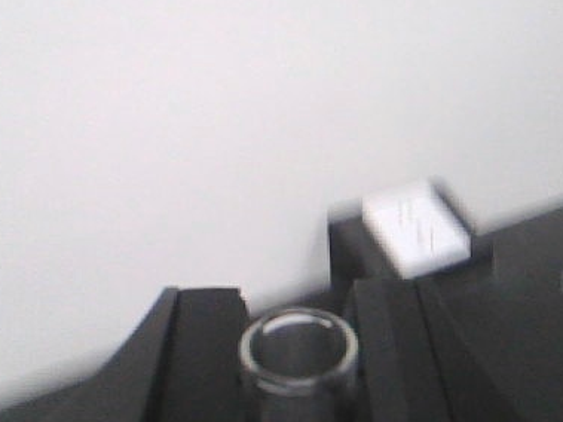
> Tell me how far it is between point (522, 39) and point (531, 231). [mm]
220mm
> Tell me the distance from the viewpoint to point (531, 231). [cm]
84.5cm
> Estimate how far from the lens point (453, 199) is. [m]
0.783m
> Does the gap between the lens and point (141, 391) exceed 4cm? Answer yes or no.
yes
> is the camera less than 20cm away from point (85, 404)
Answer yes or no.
yes
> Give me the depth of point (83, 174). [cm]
62.7cm
